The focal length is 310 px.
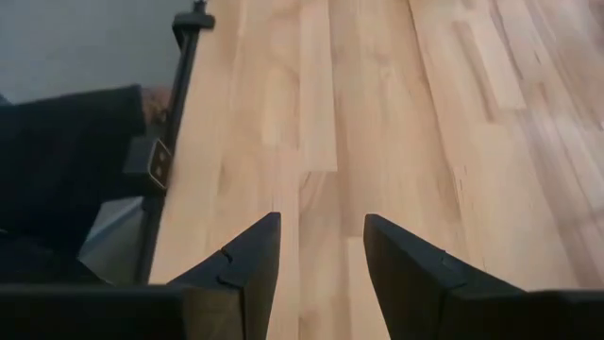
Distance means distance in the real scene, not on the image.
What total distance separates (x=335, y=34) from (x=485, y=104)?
0.24 m

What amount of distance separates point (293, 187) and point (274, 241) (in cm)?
27.0

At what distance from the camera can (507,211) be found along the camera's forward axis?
14.06 inches

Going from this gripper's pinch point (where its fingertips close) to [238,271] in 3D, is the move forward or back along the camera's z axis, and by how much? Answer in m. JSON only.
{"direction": "back", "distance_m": 0.045}

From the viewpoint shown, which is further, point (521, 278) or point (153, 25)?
point (153, 25)

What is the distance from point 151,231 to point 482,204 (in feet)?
1.24

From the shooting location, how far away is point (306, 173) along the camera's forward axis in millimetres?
366

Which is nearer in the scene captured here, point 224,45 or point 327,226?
point 327,226

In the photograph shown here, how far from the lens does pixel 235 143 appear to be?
380 mm

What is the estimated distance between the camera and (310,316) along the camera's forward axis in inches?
11.69

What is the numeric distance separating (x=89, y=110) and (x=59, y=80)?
1374 mm

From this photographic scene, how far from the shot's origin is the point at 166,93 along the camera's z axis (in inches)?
16.11

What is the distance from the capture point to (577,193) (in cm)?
37.3

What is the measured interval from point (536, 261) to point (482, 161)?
0.13m

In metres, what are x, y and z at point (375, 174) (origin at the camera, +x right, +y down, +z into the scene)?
(0.091, 0.003, 0.370)

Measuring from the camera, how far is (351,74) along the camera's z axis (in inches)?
17.32

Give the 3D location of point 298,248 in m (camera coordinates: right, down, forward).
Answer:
(-0.001, 0.082, 0.326)

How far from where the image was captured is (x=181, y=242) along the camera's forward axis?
0.32m

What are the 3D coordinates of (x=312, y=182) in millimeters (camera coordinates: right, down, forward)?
(15, 13, 361)

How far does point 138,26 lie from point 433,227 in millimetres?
1803

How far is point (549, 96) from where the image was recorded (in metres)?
0.44

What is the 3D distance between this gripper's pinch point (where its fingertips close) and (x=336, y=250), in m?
0.23

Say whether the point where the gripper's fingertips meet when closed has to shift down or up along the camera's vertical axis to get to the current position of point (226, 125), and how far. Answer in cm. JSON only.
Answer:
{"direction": "up", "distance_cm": 7.8}

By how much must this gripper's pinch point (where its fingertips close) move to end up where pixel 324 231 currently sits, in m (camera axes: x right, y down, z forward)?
(0.016, 0.047, 0.227)

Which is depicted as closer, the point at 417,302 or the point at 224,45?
the point at 417,302

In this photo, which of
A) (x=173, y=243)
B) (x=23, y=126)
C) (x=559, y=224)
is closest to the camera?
(x=173, y=243)

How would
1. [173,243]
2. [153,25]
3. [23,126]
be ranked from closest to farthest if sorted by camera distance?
[173,243] → [23,126] → [153,25]
